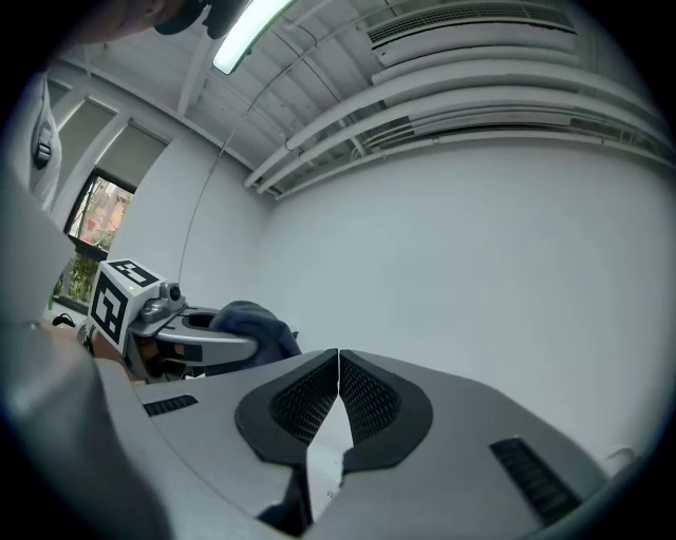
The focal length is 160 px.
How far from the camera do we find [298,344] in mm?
994

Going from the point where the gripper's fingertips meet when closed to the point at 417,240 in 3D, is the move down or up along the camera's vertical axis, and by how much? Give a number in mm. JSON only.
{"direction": "up", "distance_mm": 217}

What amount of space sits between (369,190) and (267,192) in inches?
59.60

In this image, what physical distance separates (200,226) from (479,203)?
228.9cm

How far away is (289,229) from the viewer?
4.992 ft

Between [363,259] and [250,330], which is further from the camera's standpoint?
[363,259]

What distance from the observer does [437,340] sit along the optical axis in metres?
0.584

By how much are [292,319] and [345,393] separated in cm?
110.4

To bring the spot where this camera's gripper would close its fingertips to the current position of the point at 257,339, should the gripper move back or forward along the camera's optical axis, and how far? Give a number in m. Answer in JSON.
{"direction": "forward", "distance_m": 0.039}

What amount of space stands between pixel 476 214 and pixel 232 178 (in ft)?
7.596

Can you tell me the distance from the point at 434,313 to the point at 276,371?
723 millimetres

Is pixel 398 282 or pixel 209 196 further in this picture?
pixel 209 196

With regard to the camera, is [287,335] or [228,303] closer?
[287,335]

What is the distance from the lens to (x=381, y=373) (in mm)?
71

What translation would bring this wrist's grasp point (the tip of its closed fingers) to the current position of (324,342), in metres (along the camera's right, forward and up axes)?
(-0.089, 0.783, -0.361)

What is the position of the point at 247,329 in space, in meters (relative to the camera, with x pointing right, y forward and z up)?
(-0.095, 0.143, -0.058)

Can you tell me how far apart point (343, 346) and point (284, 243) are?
1118 millimetres

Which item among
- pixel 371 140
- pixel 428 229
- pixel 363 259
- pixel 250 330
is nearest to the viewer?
pixel 250 330

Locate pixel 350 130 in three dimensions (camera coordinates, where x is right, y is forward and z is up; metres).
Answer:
(0.063, 0.892, 0.995)

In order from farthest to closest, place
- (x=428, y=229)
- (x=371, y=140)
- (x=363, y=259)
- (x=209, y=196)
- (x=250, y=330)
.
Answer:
1. (x=209, y=196)
2. (x=371, y=140)
3. (x=363, y=259)
4. (x=428, y=229)
5. (x=250, y=330)

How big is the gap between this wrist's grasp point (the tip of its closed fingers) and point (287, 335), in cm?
7.1

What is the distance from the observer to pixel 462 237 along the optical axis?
2.133ft

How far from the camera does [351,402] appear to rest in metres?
0.087

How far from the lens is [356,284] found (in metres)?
0.902

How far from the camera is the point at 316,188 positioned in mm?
1521

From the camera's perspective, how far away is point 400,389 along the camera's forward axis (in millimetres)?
57

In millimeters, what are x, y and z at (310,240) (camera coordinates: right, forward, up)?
(-255, 1274, 256)
